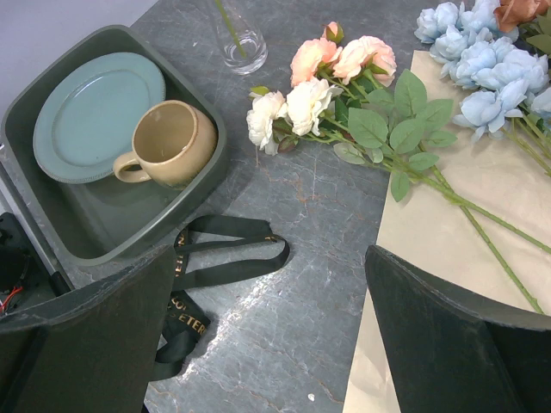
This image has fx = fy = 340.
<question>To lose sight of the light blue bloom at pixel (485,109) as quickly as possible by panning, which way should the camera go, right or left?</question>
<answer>Left</answer>
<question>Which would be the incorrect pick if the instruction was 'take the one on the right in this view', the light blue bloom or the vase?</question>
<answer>The vase</answer>
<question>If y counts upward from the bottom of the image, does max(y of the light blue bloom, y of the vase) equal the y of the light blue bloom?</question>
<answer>No</answer>
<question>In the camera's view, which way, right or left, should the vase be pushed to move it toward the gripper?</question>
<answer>Right</answer>
